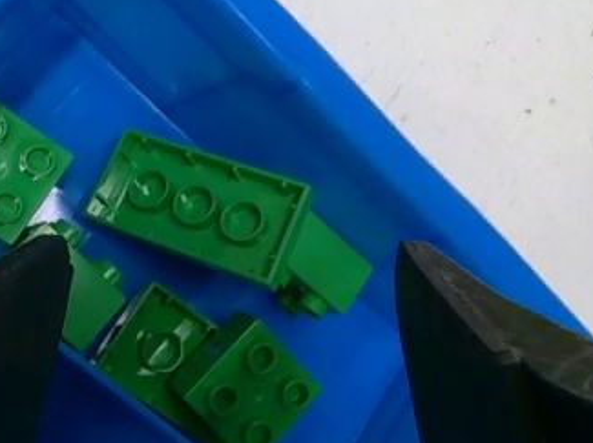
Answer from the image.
Question: The blue tray at pixel (x=104, y=17) stays where it is. Does the green brick at pixel (x=228, y=214) need to move up or down in the image to get there?
Options: down | up
Answer: up

Question: Pick the green brick at pixel (x=228, y=214) as your reference: is the blue tray at pixel (x=104, y=17) to the left or to the right in the frame?
Options: left | right
Answer: left

Question: Hey, can you tell me if the green brick at pixel (x=228, y=214) is wider than 2 cm?
Options: Yes | No
Answer: Yes

